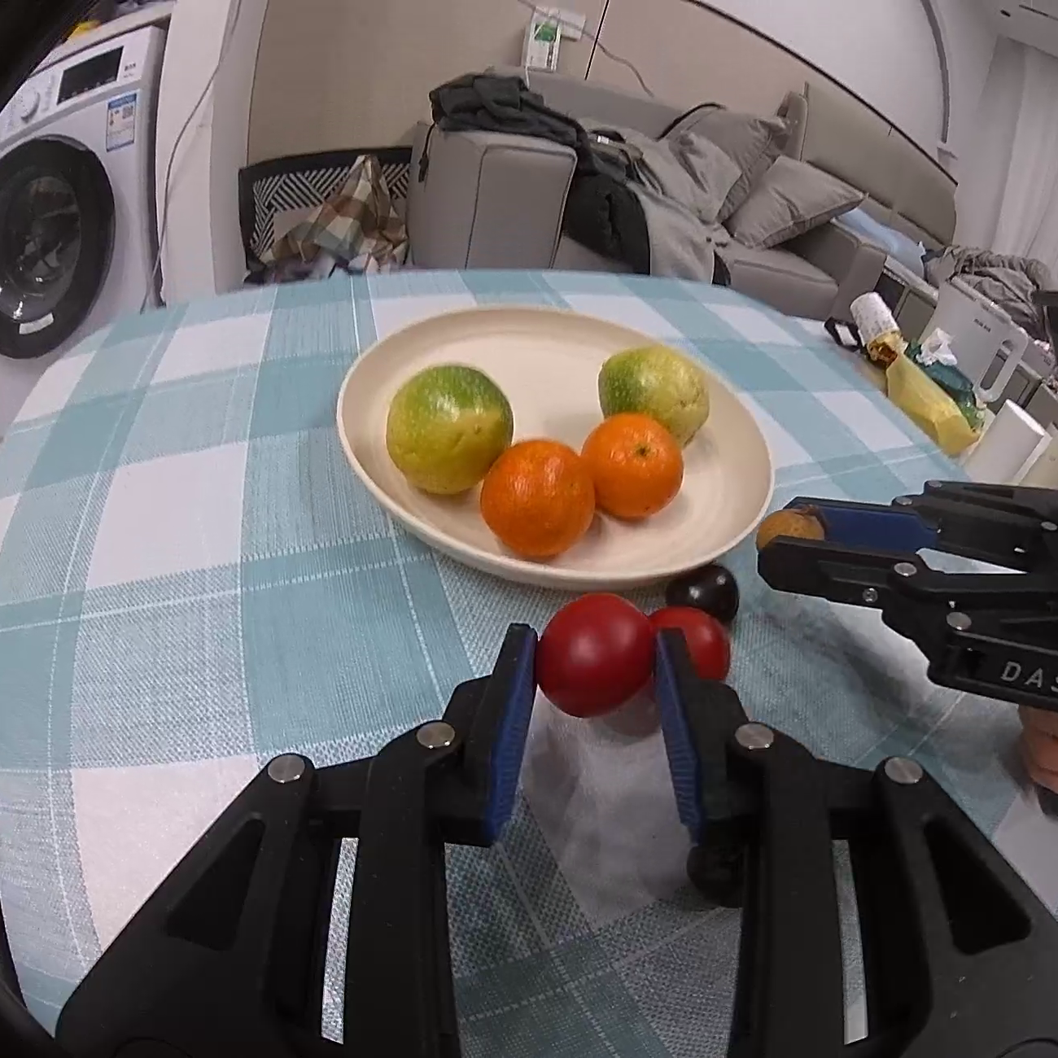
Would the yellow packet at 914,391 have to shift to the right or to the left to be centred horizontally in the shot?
left

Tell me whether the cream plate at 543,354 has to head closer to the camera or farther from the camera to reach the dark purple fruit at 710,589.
closer

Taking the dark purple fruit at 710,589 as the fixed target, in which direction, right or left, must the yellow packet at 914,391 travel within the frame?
left

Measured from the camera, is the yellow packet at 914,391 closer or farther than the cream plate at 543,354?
farther

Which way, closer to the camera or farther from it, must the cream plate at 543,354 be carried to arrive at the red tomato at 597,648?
closer

